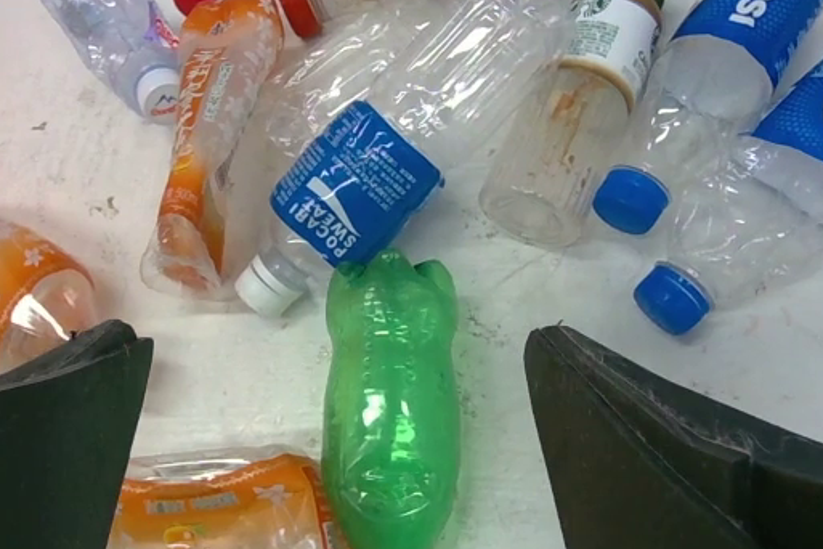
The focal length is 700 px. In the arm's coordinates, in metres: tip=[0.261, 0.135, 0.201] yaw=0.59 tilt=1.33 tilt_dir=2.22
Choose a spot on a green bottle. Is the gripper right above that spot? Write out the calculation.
Green bottle: at (390, 413)
Going straight down, the gripper lands at: (425, 455)
Gap right in the picture ≈ -0.013 m
Gap up in the picture ≈ 0.017 m
Picture right, in the arm's axes = (cos(yaw), sin(yaw)) = (cos(0.59), sin(0.59)) = (0.831, 0.556)
Picture up, in the arm's axes = (-sin(yaw), cos(yaw)) = (-0.556, 0.831)
Move = gap right × picture right + gap up × picture up = -0.013 × (0.831, 0.556) + 0.017 × (-0.556, 0.831) = (-0.020, 0.007) m
Goal = tip + move = (0.261, 0.135) + (-0.020, 0.007) = (0.241, 0.142) m
Length of the move = √((-0.020)² + 0.007²) = 0.021 m
Lined up (within 0.02 m)? 0.021 ≥ 0.02, so no
